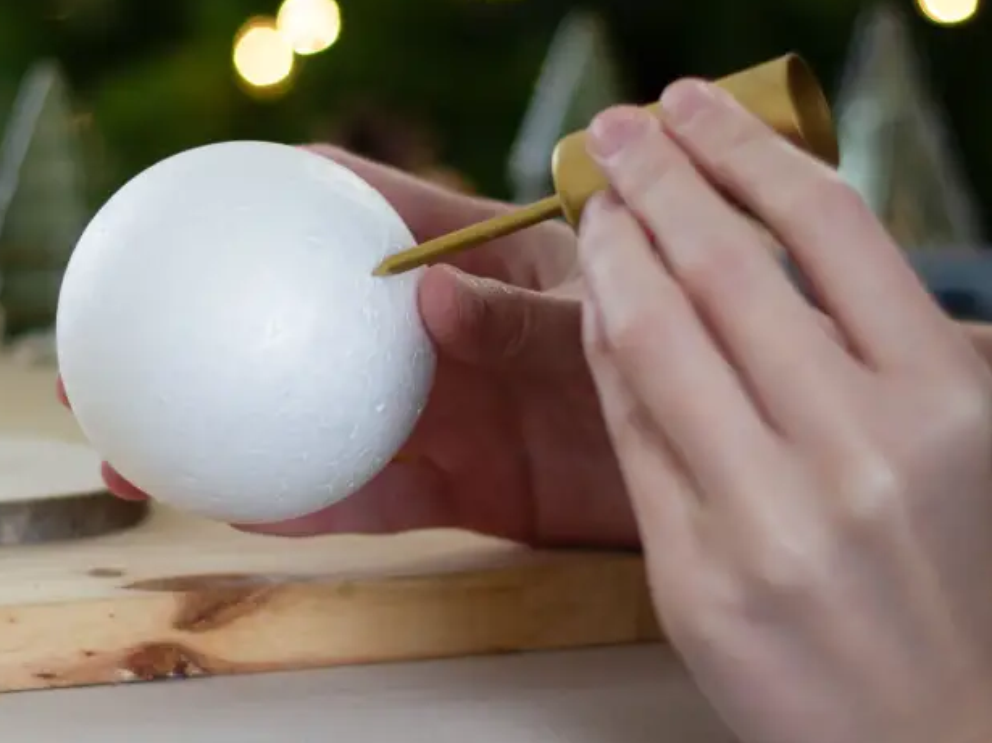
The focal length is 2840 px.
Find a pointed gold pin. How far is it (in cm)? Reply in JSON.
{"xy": [584, 178], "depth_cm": 55.7}
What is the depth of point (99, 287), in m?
0.57
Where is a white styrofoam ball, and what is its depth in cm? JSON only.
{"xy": [245, 331], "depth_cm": 55.6}
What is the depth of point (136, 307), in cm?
56.2
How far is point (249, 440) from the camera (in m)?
0.56
